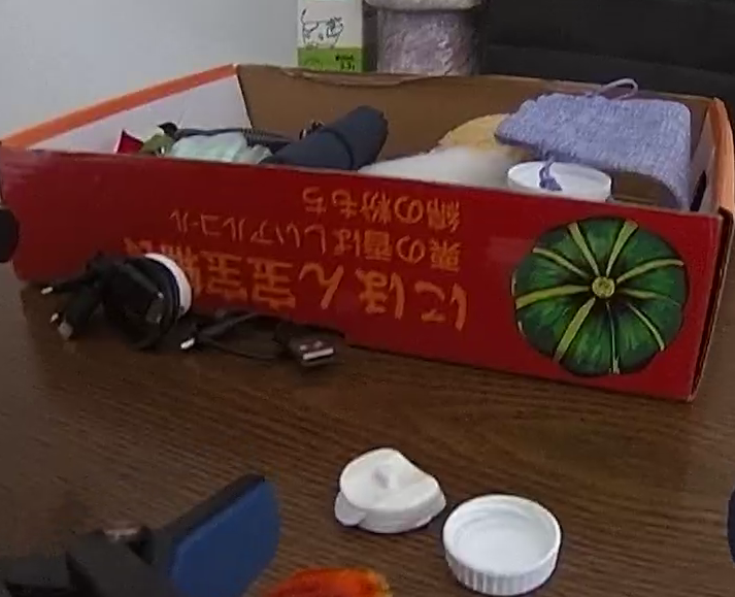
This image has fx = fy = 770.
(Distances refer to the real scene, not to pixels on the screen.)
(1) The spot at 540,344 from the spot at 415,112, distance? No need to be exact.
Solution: 0.26 m.
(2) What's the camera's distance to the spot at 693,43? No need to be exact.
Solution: 0.58 m.
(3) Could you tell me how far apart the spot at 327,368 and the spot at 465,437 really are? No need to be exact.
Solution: 0.07 m.
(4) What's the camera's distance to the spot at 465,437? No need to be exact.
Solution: 0.24 m.
